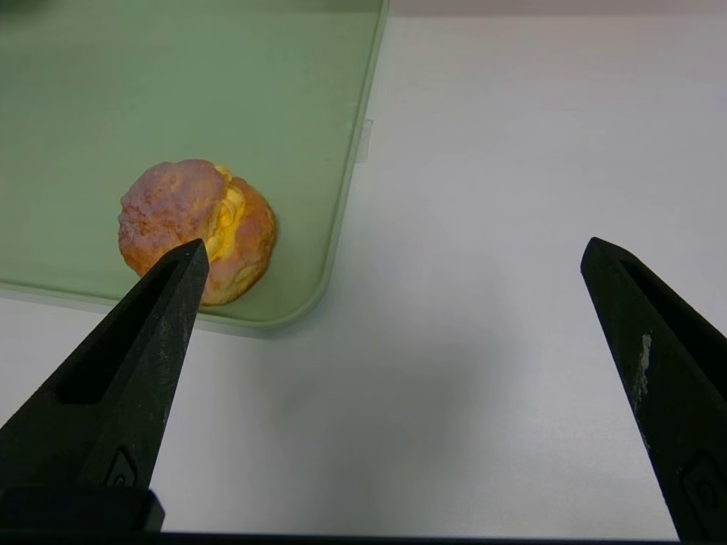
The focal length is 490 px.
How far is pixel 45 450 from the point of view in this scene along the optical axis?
64 mm

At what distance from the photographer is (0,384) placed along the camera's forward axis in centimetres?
27.2

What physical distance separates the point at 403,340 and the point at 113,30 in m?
0.32

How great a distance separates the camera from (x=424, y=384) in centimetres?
23.9

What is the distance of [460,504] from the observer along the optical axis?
21.8cm

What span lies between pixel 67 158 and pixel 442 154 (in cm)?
24.6

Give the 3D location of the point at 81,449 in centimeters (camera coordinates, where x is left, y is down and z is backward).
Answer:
(3.8, 2.4, -6.4)

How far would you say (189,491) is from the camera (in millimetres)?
237

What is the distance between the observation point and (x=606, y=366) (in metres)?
0.23

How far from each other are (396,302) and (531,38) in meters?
0.19

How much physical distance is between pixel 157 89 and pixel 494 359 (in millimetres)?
279

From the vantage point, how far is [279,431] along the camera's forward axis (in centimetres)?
24.1

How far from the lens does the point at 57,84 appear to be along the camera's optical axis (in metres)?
0.35

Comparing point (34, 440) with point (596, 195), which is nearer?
point (34, 440)

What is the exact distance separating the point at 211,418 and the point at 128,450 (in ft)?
0.60

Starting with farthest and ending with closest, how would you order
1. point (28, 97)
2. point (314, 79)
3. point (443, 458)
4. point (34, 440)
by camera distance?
point (28, 97) → point (314, 79) → point (443, 458) → point (34, 440)

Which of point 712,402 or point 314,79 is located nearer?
point 712,402

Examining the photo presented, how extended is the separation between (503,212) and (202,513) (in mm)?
214

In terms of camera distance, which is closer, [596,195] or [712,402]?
[712,402]

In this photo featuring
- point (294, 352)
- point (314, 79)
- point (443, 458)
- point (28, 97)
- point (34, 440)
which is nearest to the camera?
point (34, 440)

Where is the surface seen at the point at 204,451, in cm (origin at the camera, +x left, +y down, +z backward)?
(8.0, 9.0, -24.2)

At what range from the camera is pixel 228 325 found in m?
0.26

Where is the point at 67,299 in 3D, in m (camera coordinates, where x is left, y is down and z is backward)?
(0.175, 0.016, -0.285)
